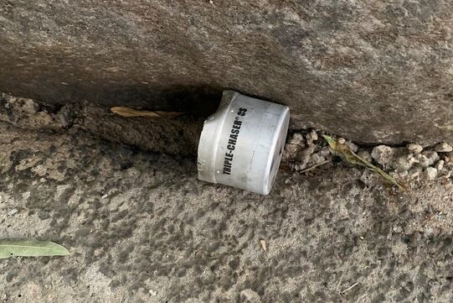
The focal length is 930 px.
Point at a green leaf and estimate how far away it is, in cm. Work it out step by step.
Position in the image: (360, 161)
Edges: (322, 136), (406, 189)
Span in pixels = √((406 − 322)² + (189 − 136)²) = 99 px
Real span ≈ 7.5 cm
Depth = focal length × real span ÷ span in pixels = 930 × 7.5 ÷ 99 = 70.5 cm
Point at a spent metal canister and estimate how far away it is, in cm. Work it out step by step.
Position in the image: (243, 143)
Edges: (225, 185), (262, 100)
Span in pixels = √((262 − 225)² + (185 − 100)²) = 93 px
Real span ≈ 6.5 cm
Depth = focal length × real span ÷ span in pixels = 930 × 6.5 ÷ 93 = 65.0 cm
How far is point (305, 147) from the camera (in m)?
0.71
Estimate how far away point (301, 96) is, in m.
0.66
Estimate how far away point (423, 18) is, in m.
0.57
